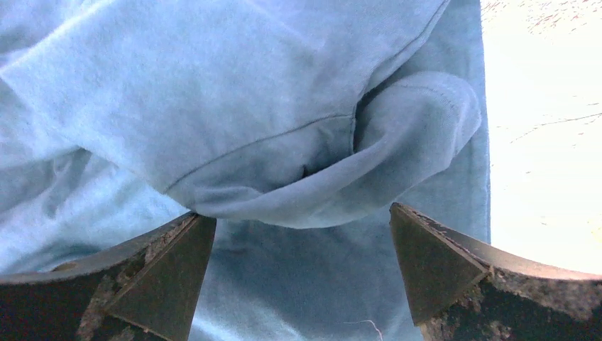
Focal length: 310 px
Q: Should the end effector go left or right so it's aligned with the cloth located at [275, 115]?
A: Left.
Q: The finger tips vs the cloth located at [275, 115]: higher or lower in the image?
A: Lower.
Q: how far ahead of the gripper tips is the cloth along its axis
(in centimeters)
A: About 2.4 centimetres.
